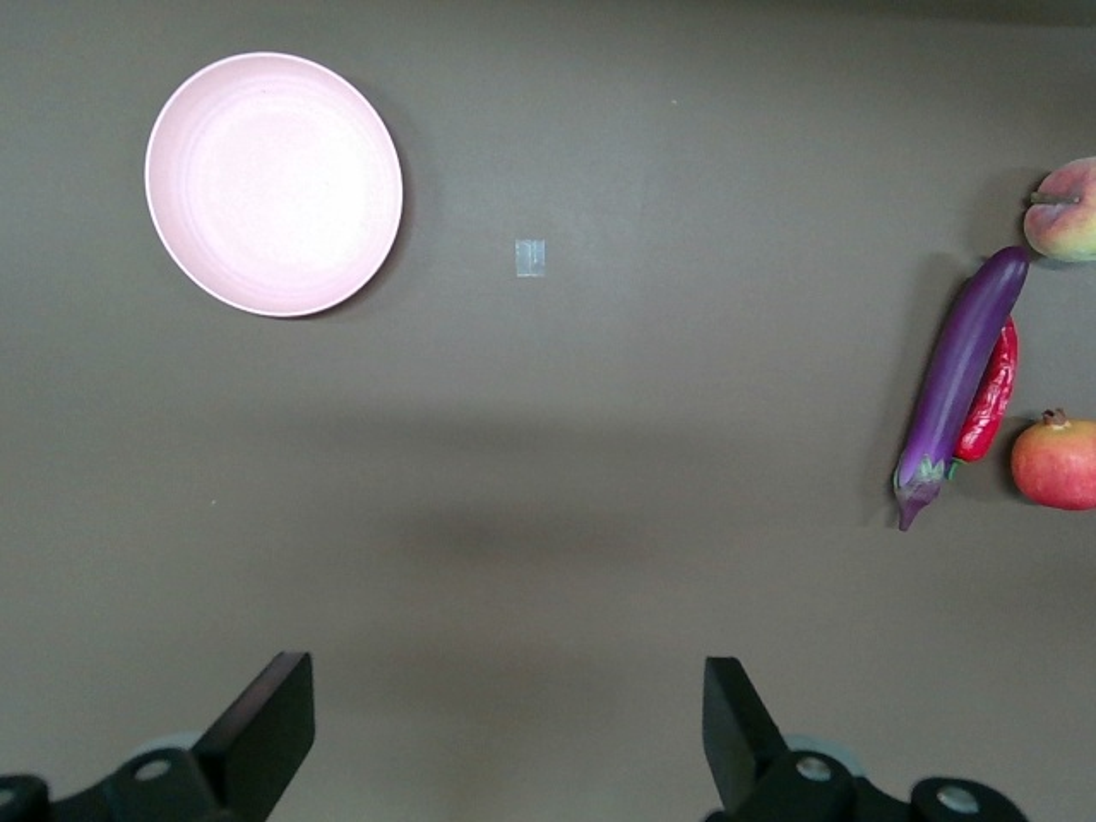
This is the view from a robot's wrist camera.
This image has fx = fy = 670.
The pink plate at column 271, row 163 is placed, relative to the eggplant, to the left in this shot.
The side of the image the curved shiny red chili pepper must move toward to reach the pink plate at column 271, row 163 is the left.
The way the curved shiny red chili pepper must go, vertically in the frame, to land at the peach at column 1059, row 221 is up.
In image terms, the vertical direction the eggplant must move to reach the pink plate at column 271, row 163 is up.
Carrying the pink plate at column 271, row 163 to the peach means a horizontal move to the right in the frame.
